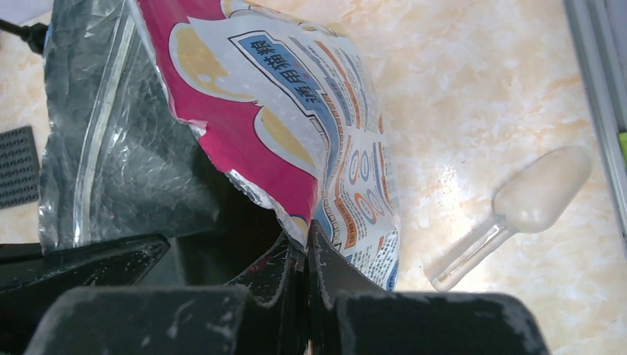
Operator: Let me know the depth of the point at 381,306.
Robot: 32 mm
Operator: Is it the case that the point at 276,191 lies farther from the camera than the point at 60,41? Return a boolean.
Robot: false
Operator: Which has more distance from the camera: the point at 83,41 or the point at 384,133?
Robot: the point at 384,133
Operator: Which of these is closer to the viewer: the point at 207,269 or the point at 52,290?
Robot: the point at 52,290
